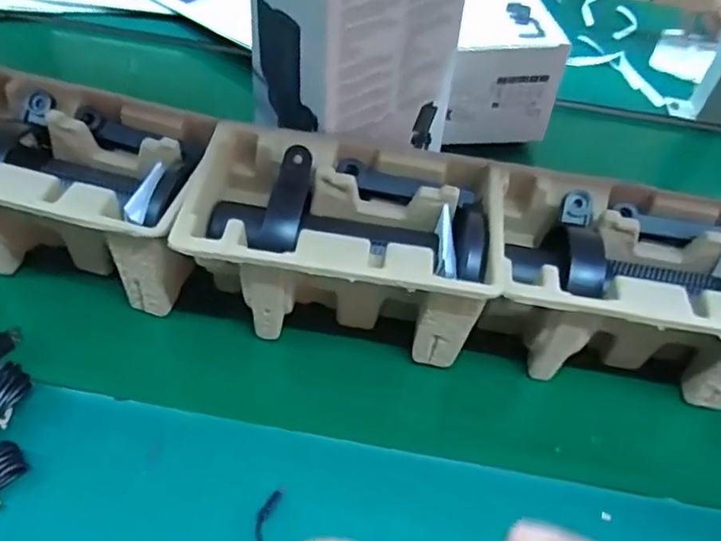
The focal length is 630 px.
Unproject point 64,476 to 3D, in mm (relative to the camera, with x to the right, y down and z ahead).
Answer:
(-192, 133, 394)

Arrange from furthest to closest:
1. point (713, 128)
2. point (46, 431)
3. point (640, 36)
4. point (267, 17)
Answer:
point (640, 36)
point (713, 128)
point (267, 17)
point (46, 431)

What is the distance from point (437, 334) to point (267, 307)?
12.8cm

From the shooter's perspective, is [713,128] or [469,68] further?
[713,128]

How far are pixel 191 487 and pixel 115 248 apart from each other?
0.181m

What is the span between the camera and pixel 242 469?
44.5 cm

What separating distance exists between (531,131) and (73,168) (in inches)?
18.12

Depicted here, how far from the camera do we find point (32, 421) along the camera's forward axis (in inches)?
16.26

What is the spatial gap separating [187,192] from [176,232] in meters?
0.040

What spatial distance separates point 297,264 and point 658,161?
61.9 centimetres

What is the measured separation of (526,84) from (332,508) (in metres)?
0.458

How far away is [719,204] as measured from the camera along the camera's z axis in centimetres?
51.9

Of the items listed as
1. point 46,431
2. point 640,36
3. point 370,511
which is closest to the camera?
point 46,431

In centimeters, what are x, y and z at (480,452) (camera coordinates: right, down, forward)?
(10.4, 15.9, 54.5)

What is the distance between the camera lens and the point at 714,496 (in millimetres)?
569

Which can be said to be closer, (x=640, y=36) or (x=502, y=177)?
(x=502, y=177)

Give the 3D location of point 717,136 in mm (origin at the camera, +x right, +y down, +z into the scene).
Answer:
(442, -165, 801)

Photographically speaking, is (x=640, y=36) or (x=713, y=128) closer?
(x=713, y=128)

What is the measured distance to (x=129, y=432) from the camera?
1.357ft

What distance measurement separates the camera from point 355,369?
1.724 ft

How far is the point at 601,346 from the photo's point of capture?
0.520 m

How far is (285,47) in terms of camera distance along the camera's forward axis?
1.692ft

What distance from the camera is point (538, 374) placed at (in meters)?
0.501
